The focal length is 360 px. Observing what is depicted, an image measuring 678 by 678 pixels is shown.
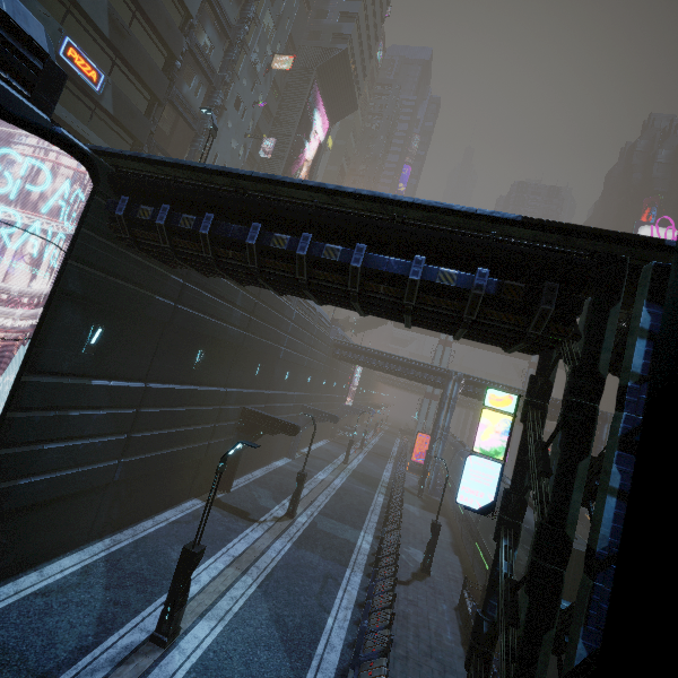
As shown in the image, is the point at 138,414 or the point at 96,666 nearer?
the point at 96,666

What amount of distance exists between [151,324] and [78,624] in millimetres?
8765

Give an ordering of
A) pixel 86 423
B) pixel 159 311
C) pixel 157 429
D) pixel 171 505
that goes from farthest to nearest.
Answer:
pixel 171 505 > pixel 157 429 > pixel 159 311 > pixel 86 423

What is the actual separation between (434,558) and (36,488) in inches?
758

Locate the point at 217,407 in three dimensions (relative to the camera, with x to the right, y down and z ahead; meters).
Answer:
(-6.31, 3.54, 18.83)

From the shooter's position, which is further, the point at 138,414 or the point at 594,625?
the point at 138,414

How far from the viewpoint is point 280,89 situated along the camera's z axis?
41.8 metres

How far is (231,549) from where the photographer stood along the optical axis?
1541 cm

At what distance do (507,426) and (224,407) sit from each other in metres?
14.6

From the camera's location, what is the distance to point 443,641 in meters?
13.6

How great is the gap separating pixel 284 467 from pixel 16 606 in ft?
68.0

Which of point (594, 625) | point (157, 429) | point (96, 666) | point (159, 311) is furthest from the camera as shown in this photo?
point (157, 429)

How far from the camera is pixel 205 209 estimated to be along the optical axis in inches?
366

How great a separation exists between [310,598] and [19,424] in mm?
11295

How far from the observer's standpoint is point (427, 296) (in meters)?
8.01

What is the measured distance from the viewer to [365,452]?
47.2m

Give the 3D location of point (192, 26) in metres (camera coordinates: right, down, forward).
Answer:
(-9.81, -20.95, 23.80)

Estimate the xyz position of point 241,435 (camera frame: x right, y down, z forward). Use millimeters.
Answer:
(-5750, 5662, 21345)

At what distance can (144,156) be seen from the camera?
890 centimetres

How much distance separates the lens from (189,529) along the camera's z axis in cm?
1600

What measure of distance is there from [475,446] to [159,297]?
11.4 m

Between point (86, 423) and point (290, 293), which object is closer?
point (290, 293)

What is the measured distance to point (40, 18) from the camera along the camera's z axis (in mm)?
15131
